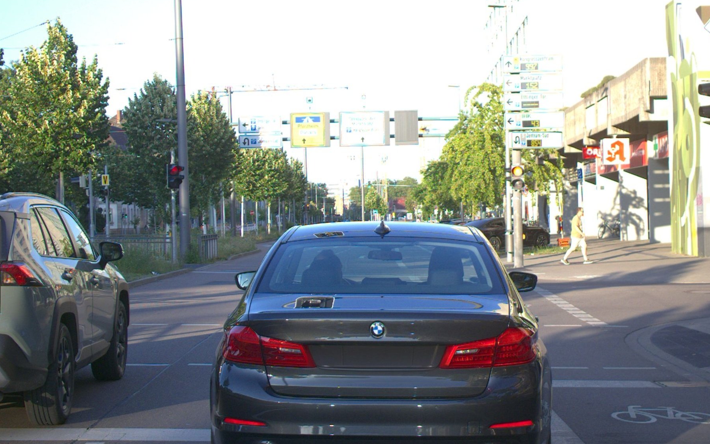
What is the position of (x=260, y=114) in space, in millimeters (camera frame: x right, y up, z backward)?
(-5216, 5909, -74941)

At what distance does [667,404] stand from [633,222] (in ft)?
171

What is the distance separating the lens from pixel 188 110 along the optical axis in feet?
168

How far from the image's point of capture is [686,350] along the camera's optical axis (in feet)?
49.6

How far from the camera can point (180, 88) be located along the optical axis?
51.9 metres

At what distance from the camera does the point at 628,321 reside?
62.6ft

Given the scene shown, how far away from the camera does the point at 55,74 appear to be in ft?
111

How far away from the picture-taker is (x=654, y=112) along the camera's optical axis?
47678 mm

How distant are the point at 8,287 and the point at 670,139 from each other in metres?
47.2

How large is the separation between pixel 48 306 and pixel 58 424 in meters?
0.84

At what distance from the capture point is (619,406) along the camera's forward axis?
10843 mm

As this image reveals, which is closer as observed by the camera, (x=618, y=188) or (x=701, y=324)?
(x=701, y=324)

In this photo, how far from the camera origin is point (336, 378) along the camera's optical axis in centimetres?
654

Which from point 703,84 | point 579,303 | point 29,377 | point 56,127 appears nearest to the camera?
point 29,377

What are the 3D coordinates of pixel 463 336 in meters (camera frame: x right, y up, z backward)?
(0.52, -0.54, -6.47)

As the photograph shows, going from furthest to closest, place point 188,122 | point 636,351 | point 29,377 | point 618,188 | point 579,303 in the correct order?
point 618,188 → point 188,122 → point 579,303 → point 636,351 → point 29,377

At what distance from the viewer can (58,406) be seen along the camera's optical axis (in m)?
9.19

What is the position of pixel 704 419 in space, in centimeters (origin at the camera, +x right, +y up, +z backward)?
(261, -147, -1014)

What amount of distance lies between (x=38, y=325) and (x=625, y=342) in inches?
353

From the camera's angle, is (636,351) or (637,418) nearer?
(637,418)

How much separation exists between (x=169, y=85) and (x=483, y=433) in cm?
4649

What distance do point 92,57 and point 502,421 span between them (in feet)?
98.6

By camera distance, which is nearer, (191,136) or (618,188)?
(191,136)
